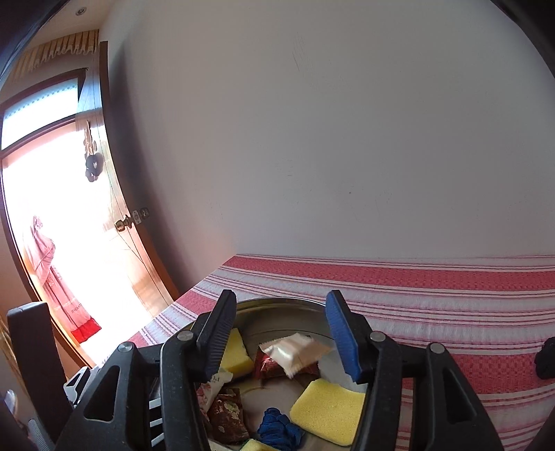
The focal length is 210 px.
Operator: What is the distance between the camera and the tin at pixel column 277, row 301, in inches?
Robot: 10.7 inches
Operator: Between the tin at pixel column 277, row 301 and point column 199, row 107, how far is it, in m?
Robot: 0.492 metres
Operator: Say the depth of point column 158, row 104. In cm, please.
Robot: 51.8 centimetres
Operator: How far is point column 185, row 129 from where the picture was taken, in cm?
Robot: 50.6 centimetres
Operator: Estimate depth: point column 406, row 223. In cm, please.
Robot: 32.7 centimetres
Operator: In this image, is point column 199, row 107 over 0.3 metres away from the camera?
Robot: Yes
